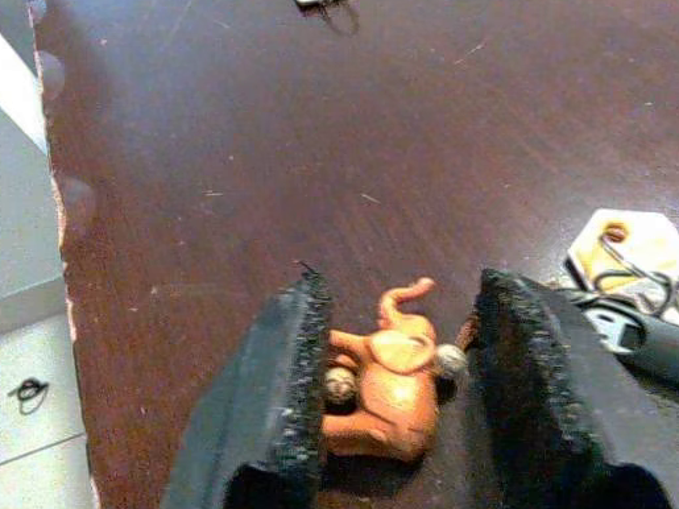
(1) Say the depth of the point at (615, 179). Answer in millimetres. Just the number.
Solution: 124
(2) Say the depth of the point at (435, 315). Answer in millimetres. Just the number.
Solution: 115
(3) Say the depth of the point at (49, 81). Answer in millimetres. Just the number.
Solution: 205
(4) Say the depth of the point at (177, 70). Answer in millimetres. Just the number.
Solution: 190
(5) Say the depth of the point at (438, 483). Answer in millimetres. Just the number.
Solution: 96
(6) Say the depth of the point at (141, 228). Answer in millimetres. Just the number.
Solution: 150
